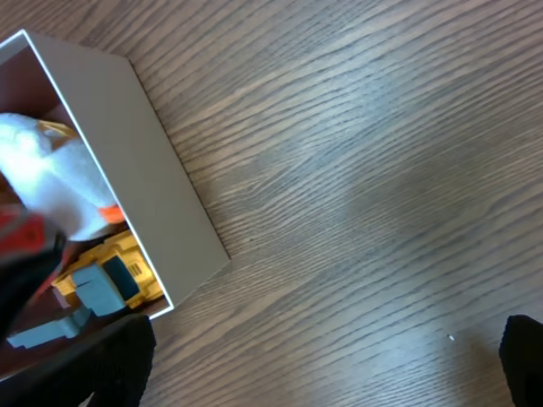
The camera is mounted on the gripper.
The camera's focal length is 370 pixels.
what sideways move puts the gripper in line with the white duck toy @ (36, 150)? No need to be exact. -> 20 centimetres left to line up with the white duck toy @ (36, 150).
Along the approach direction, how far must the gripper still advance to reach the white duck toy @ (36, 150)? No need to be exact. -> Approximately 18 centimetres.
